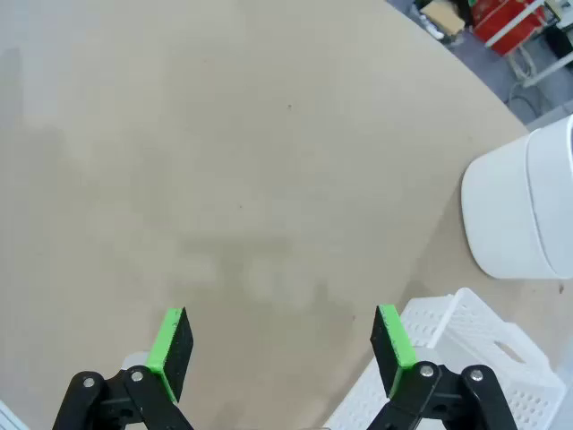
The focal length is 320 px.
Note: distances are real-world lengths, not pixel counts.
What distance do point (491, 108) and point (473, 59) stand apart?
1686 millimetres

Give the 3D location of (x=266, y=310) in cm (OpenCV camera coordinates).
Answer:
(-1.6, 6.7, 24.4)

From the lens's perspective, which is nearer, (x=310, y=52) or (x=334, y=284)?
(x=334, y=284)

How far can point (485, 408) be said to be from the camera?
68 millimetres

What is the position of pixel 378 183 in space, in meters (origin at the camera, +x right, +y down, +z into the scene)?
(0.080, -0.035, 0.276)

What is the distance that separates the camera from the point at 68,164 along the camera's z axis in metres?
0.228

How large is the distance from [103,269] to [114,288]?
17 millimetres

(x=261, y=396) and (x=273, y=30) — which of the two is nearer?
(x=261, y=396)

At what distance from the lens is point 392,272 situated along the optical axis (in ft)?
0.876

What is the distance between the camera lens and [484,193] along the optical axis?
0.832 ft

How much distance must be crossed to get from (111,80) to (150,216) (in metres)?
0.134

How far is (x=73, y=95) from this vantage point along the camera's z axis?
235 millimetres

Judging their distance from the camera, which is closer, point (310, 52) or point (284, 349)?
point (284, 349)

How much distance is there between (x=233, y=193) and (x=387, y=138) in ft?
0.488

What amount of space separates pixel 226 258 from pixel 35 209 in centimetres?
17.4

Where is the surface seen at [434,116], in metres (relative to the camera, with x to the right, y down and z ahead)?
(0.152, -0.110, 0.299)

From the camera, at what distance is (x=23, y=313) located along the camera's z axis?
204 millimetres

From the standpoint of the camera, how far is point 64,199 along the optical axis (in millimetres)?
224

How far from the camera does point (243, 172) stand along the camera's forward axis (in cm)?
25.5

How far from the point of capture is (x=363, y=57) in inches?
11.50

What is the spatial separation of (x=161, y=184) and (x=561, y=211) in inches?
11.92
